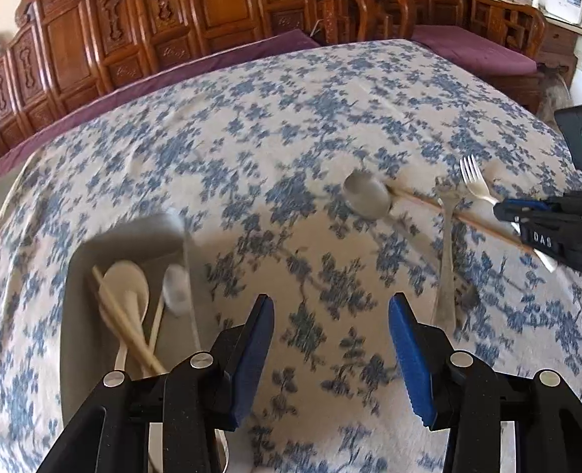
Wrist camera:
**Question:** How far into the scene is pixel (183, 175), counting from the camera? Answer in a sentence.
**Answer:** From where the picture was taken, pixel (183, 175) is about 36cm away.

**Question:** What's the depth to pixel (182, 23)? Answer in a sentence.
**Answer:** Relative to the camera, pixel (182, 23) sits at a depth of 96cm.

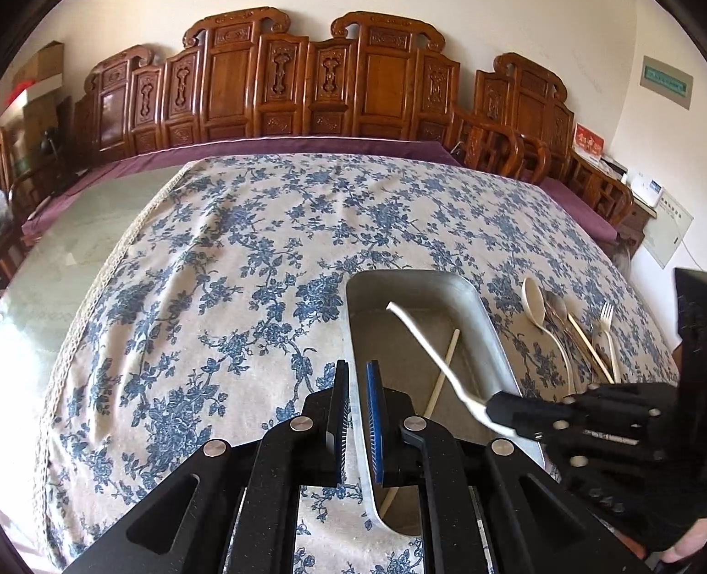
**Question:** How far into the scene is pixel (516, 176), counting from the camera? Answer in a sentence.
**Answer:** From where the picture was taken, pixel (516, 176) is about 76cm away.

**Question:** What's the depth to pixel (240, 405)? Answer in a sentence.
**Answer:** Relative to the camera, pixel (240, 405) sits at a depth of 20cm.

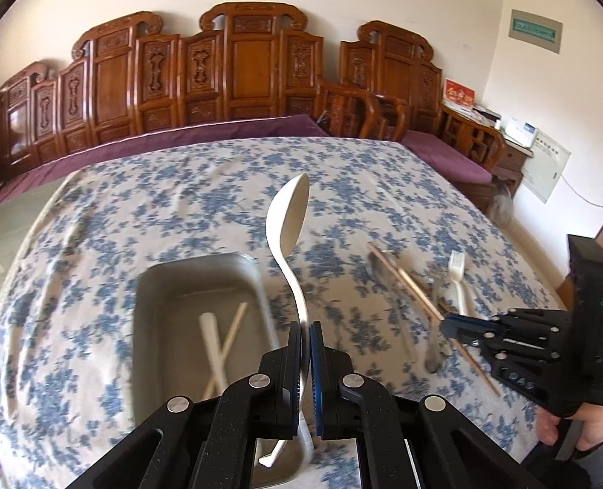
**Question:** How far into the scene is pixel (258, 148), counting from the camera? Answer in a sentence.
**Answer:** From where the picture was taken, pixel (258, 148) is about 59cm away.

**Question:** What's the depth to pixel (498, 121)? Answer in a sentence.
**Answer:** Relative to the camera, pixel (498, 121) sits at a depth of 130cm.

